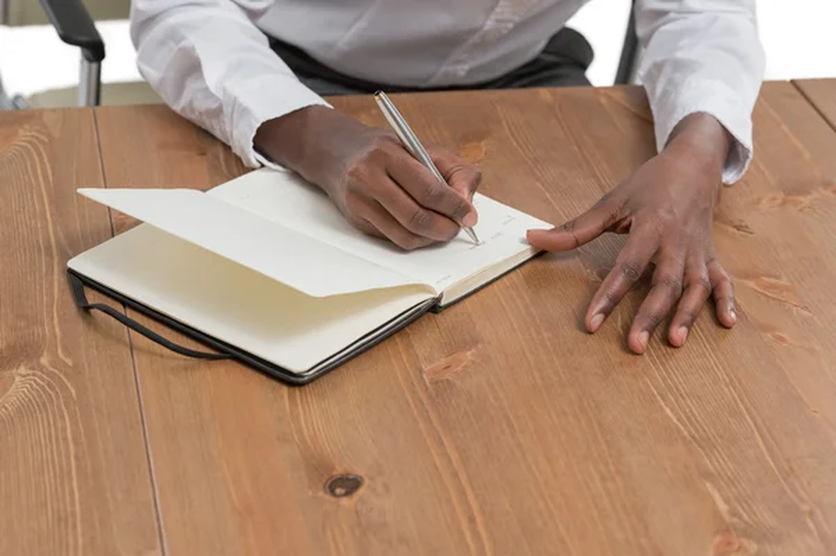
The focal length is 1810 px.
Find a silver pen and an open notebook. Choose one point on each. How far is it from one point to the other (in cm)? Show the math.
Silver pen: pixel (413, 142), depth ≈ 119.3 cm
Open notebook: pixel (286, 269), depth ≈ 108.8 cm
Difference in the image plane ≈ 11.3 cm
Depth difference = 119.3 − 108.8 = 10.5 cm
Straight-line distance = √(difference in the image plane² + depth difference²) = √(11.3² + 10.5²) = 15.4 cm
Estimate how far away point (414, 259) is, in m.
1.165
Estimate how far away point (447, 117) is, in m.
1.374
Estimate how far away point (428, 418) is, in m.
1.048
